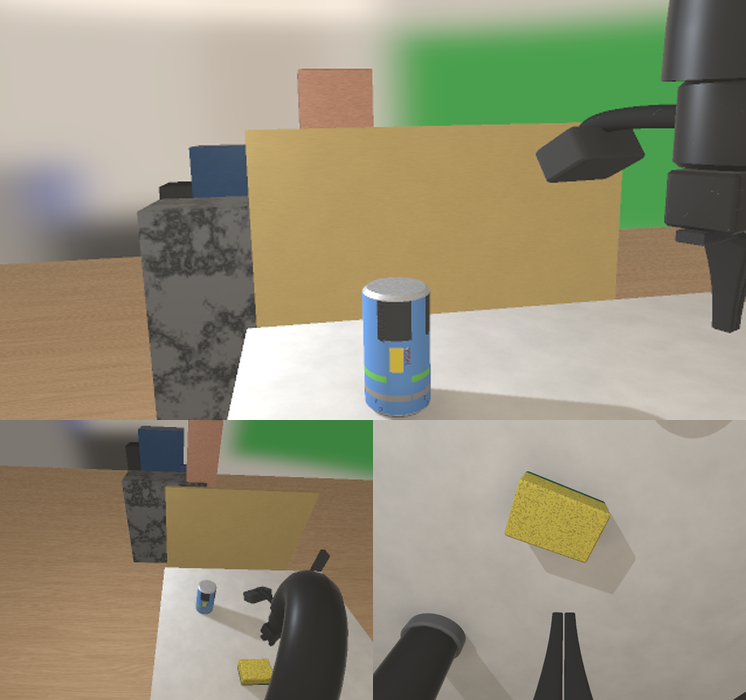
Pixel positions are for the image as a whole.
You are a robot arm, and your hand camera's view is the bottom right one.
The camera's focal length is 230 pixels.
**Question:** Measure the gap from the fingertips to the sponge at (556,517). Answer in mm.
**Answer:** Roughly 121 mm.

